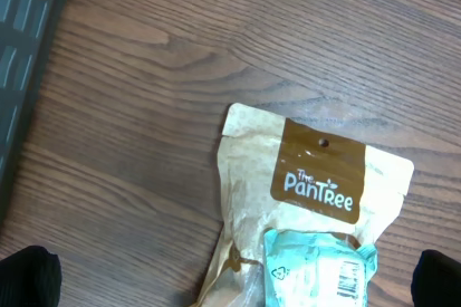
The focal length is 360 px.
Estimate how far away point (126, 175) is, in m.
0.291
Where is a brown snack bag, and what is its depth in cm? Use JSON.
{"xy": [308, 182], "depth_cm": 25.8}
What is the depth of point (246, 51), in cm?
28.7
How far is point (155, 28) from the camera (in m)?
0.287
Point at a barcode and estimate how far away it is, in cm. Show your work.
Position in the image: (347, 284)
Opposite edges: (347, 295), (350, 261)
Apparent span = sqrt((350 - 347)^2 + (295 - 261)^2) = 34 px
Physical span ≈ 2.2 cm
Depth = focal length * physical span / apparent span = 360 * 2.2 / 34 = 23.3 cm
